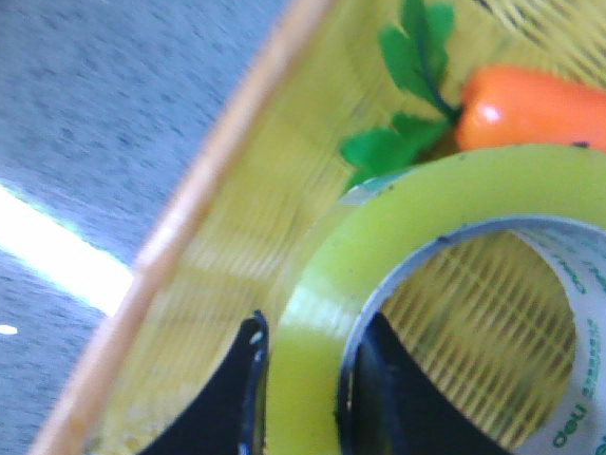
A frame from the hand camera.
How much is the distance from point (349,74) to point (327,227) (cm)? Approx. 11.2 centimeters
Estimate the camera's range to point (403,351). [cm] Approx. 9.8 centimeters
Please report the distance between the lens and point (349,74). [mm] Approx. 197 millimeters
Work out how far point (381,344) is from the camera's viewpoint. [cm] Approx. 9.8 centimeters
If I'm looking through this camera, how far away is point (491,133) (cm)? Approx. 20.9 centimeters
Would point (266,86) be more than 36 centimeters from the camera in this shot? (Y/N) N
